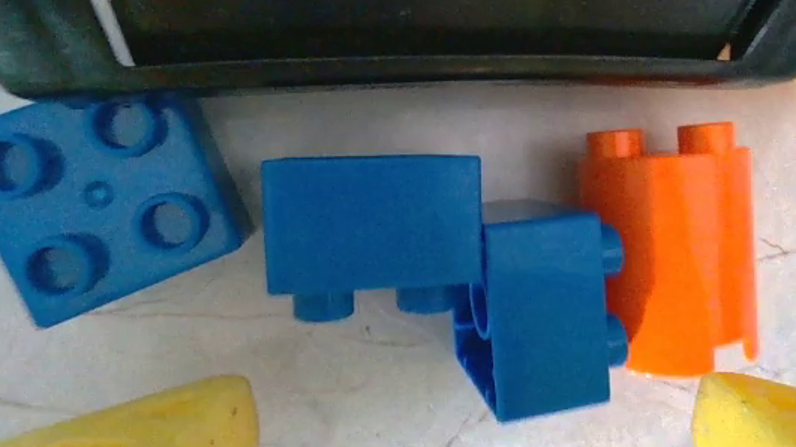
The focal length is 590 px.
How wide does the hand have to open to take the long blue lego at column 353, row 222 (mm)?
19 mm
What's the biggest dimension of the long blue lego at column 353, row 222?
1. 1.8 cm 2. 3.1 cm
2.
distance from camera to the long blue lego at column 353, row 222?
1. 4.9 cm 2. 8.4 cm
2.
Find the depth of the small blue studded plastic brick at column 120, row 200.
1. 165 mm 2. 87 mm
2.
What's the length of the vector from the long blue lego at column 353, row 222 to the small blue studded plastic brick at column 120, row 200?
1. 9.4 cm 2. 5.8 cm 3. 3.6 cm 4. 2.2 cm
3.
